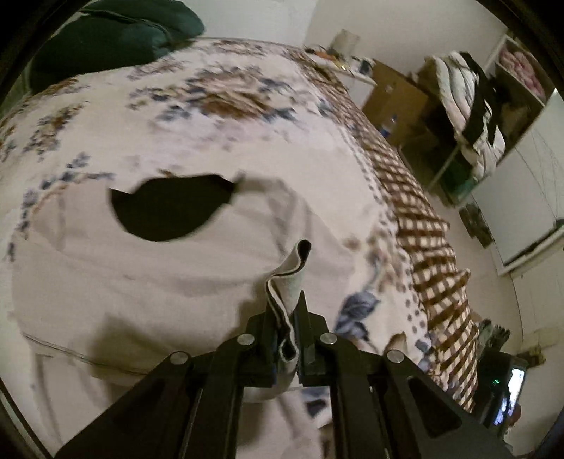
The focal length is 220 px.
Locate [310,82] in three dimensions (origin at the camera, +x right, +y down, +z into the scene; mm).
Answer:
(87, -467, 518)

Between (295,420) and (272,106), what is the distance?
0.491 metres

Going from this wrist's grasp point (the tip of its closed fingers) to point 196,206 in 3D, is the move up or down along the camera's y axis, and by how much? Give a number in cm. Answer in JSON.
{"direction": "up", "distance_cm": 7.1}

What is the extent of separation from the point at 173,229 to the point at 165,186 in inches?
2.44

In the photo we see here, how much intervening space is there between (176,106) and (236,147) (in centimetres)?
17.9

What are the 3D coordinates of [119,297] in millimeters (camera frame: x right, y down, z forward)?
(-153, 55, 157)

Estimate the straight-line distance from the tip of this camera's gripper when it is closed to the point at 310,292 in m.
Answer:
0.083

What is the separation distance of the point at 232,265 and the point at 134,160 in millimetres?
208

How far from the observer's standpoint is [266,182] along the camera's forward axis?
0.868 feet

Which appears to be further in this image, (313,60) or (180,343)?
(313,60)

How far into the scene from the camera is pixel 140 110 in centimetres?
29.4

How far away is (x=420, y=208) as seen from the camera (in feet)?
1.077

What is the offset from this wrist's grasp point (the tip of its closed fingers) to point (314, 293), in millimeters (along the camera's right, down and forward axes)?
(34, 18, 76)

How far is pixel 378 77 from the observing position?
101.6 cm

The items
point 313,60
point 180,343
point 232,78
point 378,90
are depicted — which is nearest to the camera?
point 180,343

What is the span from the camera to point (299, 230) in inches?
9.44

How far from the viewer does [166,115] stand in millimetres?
298

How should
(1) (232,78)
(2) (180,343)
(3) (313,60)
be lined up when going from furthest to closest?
(3) (313,60)
(1) (232,78)
(2) (180,343)

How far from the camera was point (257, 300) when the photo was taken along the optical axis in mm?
192

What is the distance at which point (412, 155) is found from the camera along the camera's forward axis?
1881 mm

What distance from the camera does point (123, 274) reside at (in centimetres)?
16.9

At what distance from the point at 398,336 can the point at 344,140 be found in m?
0.344

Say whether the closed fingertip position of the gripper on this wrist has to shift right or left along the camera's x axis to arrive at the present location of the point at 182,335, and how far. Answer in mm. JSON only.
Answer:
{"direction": "left", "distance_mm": 85}

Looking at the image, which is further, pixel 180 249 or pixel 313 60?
pixel 313 60

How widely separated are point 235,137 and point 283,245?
19.1 cm

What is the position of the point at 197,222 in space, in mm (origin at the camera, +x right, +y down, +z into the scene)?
(-88, -18, 216)

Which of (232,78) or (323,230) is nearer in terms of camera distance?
(323,230)
